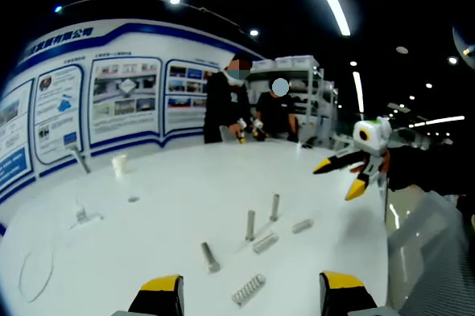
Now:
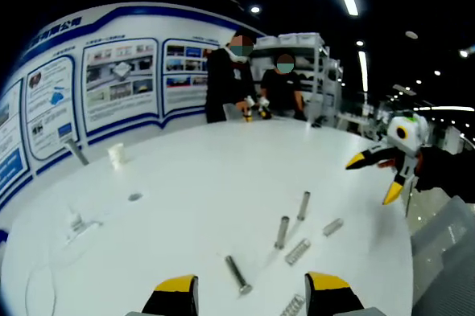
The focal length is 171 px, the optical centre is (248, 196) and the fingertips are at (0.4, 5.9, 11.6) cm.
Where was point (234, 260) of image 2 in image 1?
[209, 246]
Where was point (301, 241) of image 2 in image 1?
[269, 235]
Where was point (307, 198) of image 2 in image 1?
[277, 200]
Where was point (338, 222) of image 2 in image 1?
[308, 222]
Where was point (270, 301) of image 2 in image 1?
[235, 279]
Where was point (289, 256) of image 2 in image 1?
[256, 246]
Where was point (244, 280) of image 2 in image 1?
[215, 260]
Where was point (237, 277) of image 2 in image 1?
[209, 258]
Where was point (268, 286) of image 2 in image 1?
[235, 267]
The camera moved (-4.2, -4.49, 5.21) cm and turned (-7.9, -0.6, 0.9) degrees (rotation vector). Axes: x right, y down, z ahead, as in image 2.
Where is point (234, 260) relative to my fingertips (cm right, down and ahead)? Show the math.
In image 1: (209, 246)
Lens distortion: small
With the camera's turn undone = (209, 246) rotated by (7.9, 0.6, -0.9) degrees = (213, 222)
Disparity in y = 222 - 260 = -38 px
Pixels from centre = 222 - 196 = 26 px
Depth = (focal length × move down - pixels from centre × move ahead) / disparity = (171 × (-4.49) - 26 × 5.21) / (-38) = (-767.79 - 135.46) / (-38) = -903.25 / (-38) = 23.8 cm
Right of the camera ≈ -2.0 cm
Down from the camera ≈ 9.5 cm
Offset = (right, down, depth) - fingertips = (-2.0, 9.5, 23.8) - (0.4, 5.9, 11.6) = (-2.4, 3.6, 12.2) cm
Would the fingertips close on that exact spot? no
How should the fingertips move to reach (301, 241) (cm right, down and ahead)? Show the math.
In image 1: (269, 235)
Lens distortion: too large to triangulate
Estimated depth ≈ 25.6 cm
Right of the camera ≈ 8.5 cm
Down from the camera ≈ 7.2 cm
Offset = (right, down, depth) - fingertips = (8.5, 7.2, 25.6) - (0.4, 5.9, 11.6) = (8.1, 1.3, 14.0) cm
Would the fingertips close on that exact spot? no
